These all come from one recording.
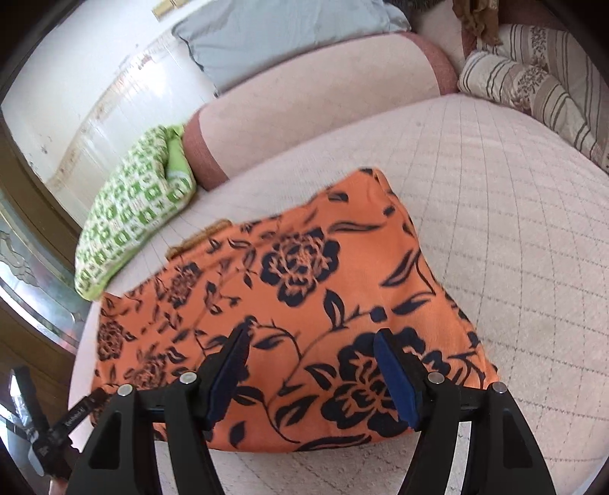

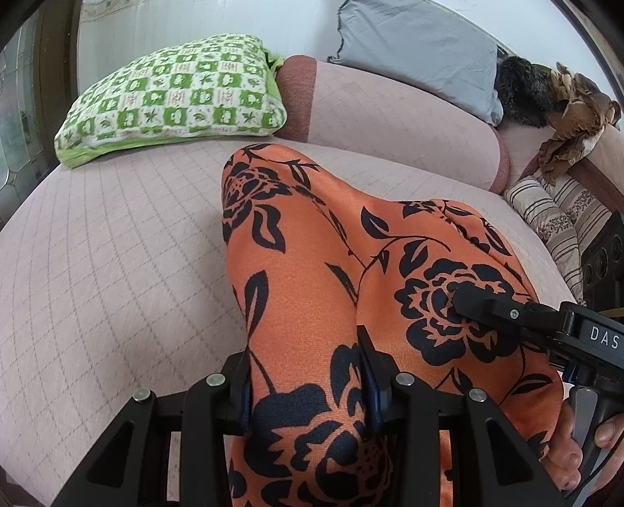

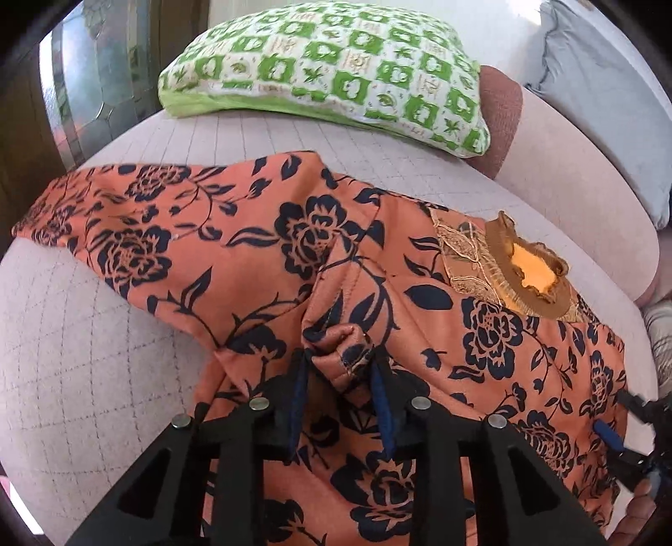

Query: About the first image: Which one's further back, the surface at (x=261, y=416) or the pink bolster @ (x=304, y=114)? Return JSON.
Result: {"estimate": "pink bolster @ (x=304, y=114)"}
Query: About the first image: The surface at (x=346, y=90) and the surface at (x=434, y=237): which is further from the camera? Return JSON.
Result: {"estimate": "surface at (x=346, y=90)"}
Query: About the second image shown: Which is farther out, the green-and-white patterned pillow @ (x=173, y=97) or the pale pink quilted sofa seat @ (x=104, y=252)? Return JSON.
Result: {"estimate": "green-and-white patterned pillow"}
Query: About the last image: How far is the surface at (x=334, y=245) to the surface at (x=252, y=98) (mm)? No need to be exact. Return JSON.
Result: {"estimate_mm": 275}
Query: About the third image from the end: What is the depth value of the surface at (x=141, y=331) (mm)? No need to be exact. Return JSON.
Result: {"estimate_mm": 254}
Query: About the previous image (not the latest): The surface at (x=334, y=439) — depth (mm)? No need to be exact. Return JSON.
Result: {"estimate_mm": 61}
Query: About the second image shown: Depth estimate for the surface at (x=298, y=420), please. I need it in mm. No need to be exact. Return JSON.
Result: {"estimate_mm": 64}
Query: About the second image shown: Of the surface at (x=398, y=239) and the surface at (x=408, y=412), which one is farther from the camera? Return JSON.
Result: {"estimate": "surface at (x=398, y=239)"}
